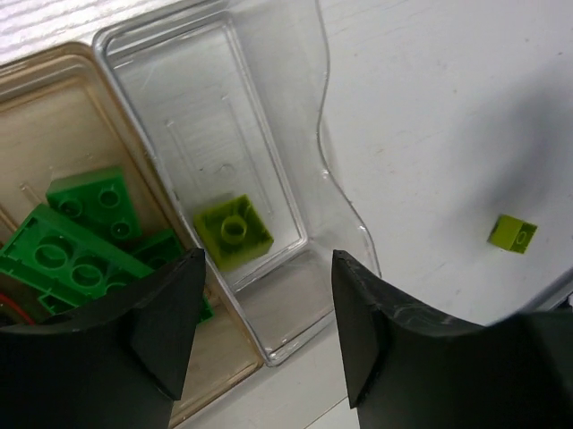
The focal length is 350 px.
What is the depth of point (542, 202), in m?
0.38
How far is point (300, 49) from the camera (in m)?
0.20
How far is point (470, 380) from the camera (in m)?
0.05
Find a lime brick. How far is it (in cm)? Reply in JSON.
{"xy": [235, 232], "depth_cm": 19.6}
